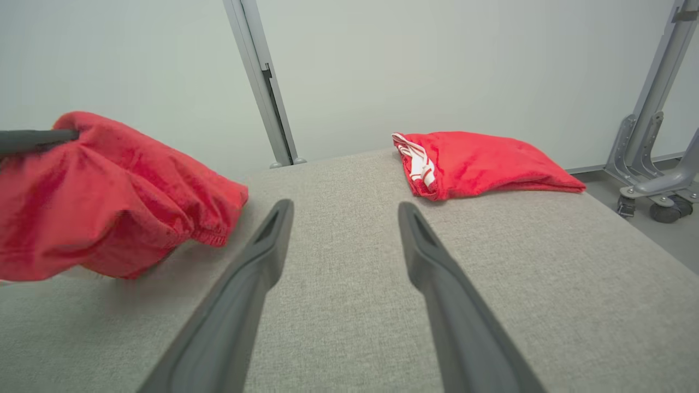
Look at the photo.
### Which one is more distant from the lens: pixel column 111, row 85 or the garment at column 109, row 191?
pixel column 111, row 85

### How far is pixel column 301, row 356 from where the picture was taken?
19 centimetres

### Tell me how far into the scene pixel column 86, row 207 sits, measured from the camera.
18 centimetres

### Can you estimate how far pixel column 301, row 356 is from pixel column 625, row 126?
98 centimetres

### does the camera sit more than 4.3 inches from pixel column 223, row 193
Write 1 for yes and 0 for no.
1

